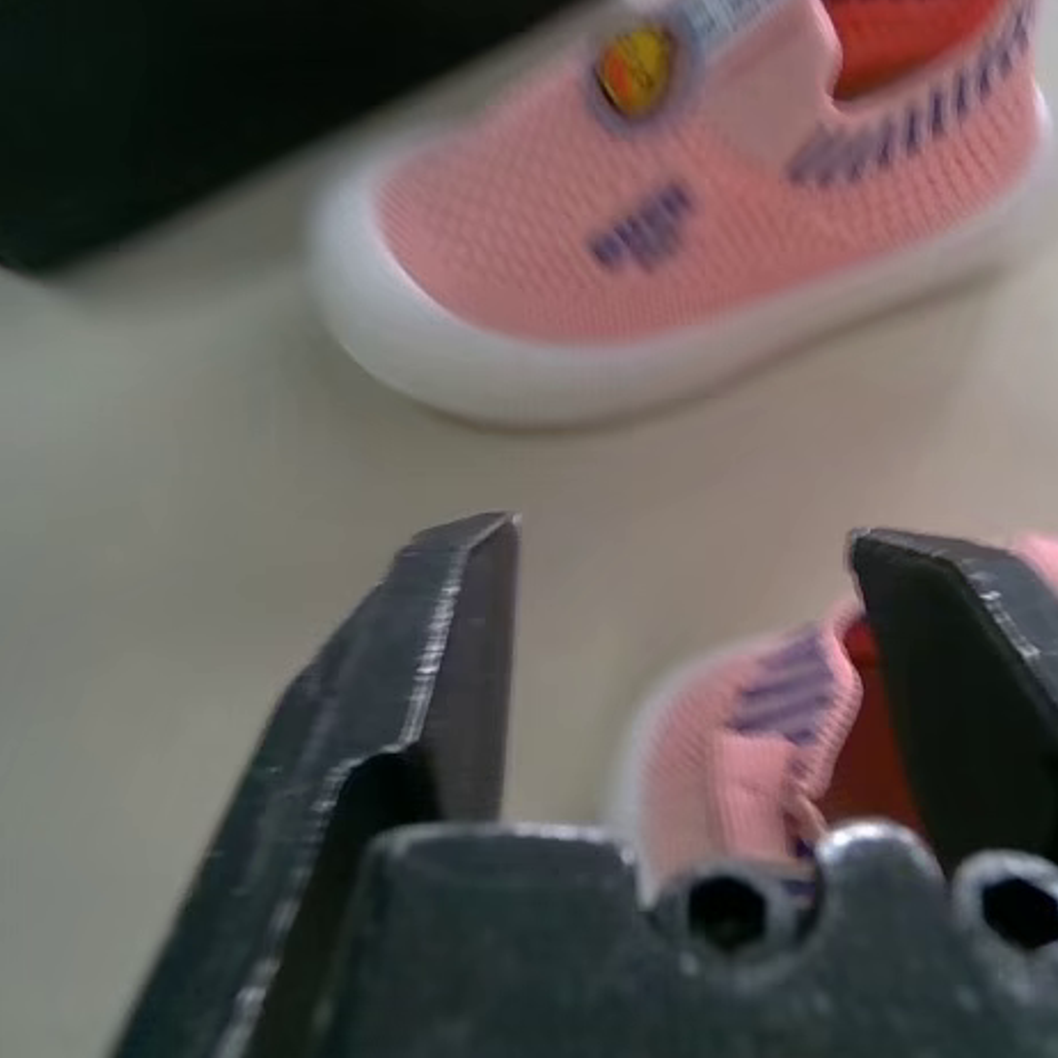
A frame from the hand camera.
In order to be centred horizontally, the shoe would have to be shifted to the left.
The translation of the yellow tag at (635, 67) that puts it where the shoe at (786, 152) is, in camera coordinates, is 31 mm right, 13 mm down and 9 mm forward.
